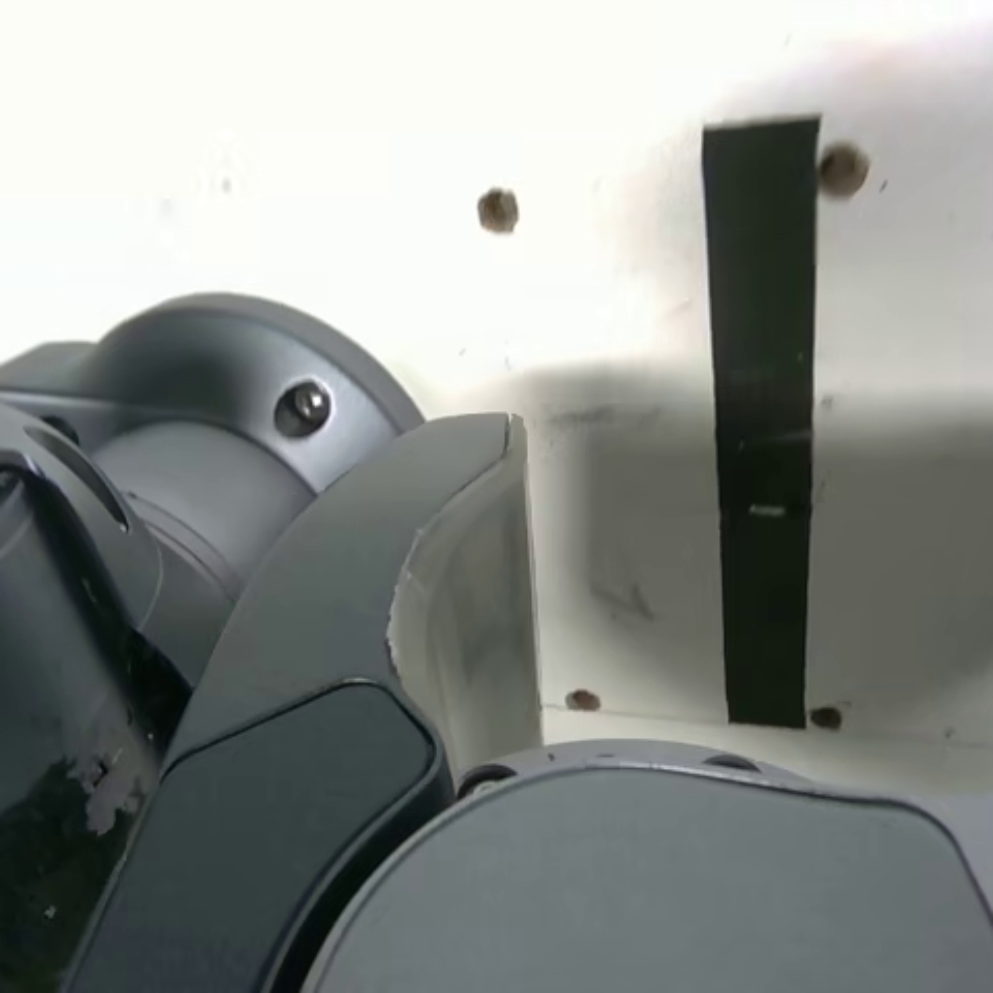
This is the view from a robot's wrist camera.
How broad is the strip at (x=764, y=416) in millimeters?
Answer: 19 mm
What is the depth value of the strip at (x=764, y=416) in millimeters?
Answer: 170 mm
